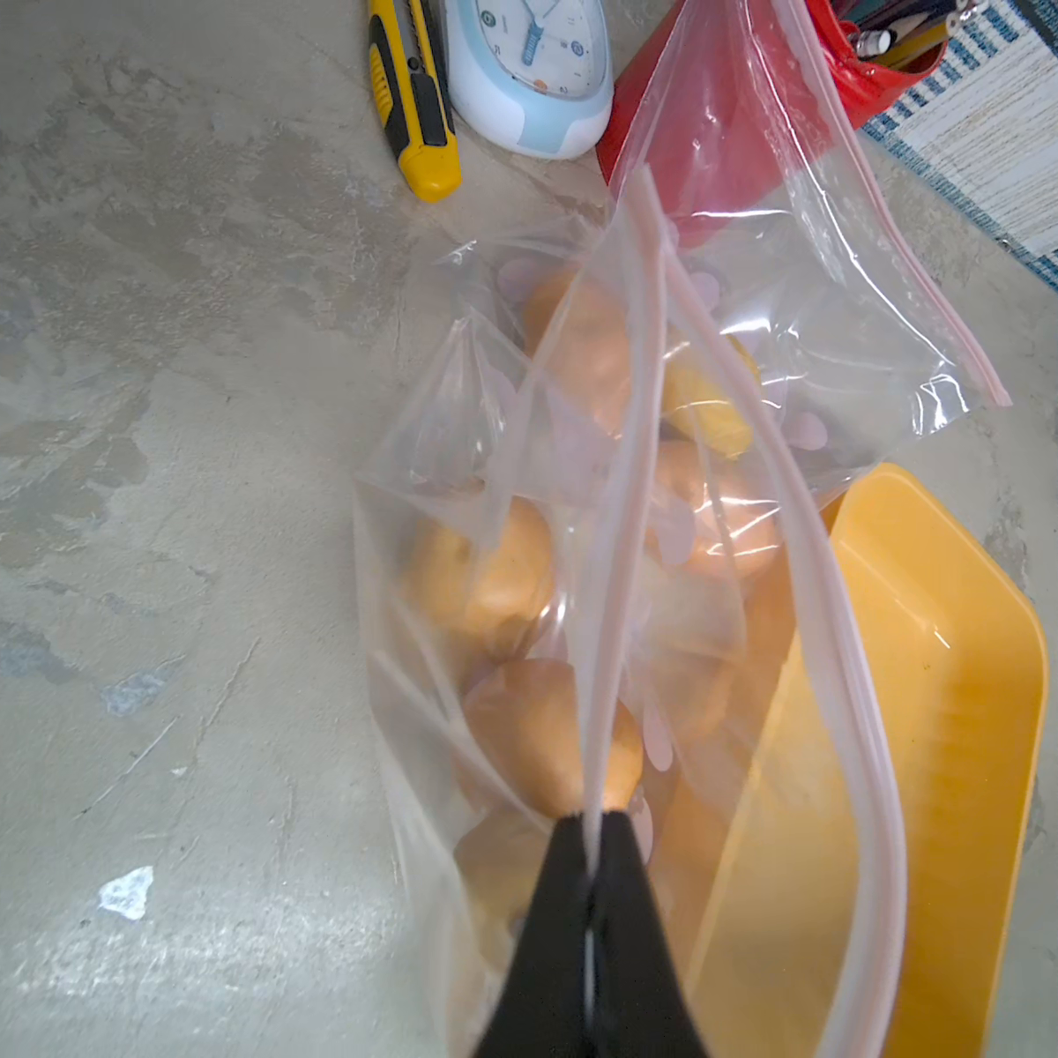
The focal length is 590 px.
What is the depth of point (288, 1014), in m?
0.247
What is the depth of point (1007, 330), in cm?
60.0
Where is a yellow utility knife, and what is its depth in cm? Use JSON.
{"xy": [411, 90], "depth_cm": 29.2}
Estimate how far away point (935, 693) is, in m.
0.474
